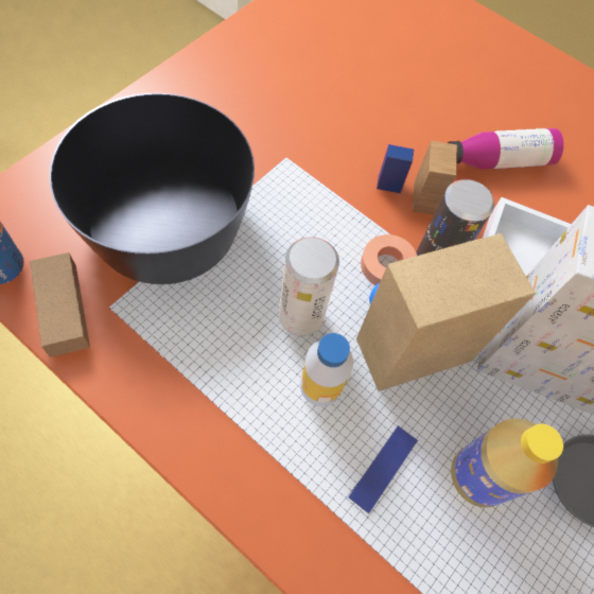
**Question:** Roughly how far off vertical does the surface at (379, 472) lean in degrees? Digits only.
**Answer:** 90

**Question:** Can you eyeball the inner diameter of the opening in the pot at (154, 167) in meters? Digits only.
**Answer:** 0.215

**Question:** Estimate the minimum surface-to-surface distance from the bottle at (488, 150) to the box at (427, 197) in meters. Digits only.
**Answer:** 0.027

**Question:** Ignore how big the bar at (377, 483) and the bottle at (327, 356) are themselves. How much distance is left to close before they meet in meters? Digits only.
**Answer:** 0.068

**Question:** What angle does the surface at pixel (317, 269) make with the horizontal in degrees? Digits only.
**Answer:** 0

